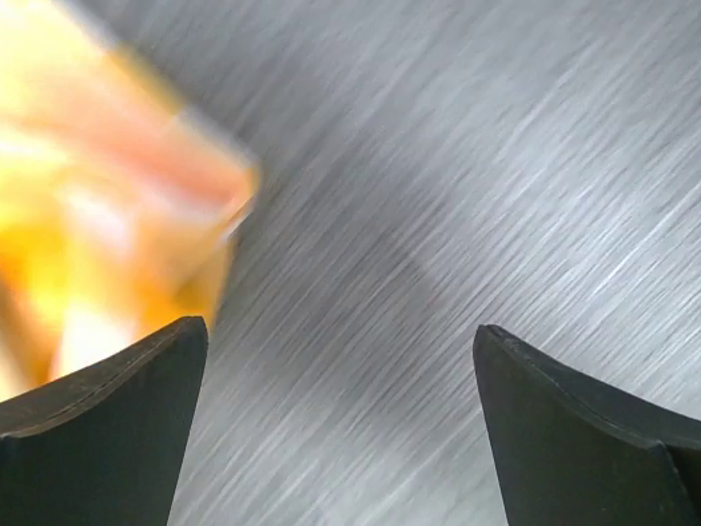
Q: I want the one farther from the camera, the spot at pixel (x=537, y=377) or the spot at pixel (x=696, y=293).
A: The spot at pixel (x=696, y=293)
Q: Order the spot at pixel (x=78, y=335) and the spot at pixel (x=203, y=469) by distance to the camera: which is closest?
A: The spot at pixel (x=78, y=335)
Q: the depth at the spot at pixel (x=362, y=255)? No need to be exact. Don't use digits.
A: Eighteen centimetres
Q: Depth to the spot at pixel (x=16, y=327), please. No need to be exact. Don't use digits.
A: Seventeen centimetres
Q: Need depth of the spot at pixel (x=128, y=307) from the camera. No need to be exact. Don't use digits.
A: Seventeen centimetres
